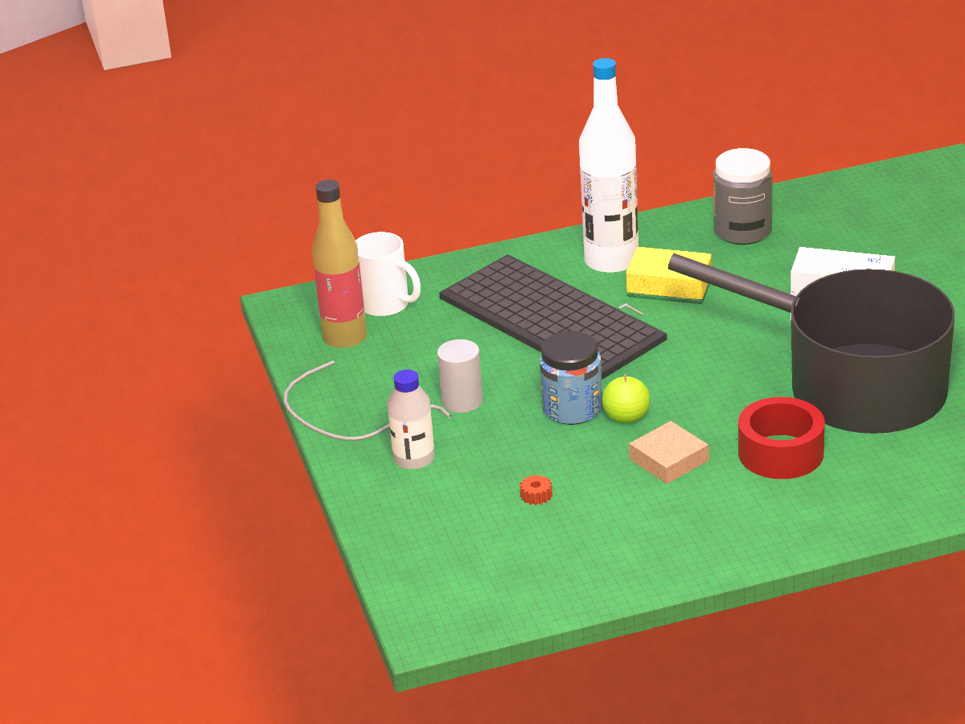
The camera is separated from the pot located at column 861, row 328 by 3.00 m.
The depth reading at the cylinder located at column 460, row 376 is 2.92 m.
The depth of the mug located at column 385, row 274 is 3.11 m.
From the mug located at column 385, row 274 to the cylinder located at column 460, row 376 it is 0.26 m.
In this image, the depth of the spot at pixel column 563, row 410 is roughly 2.89 m.
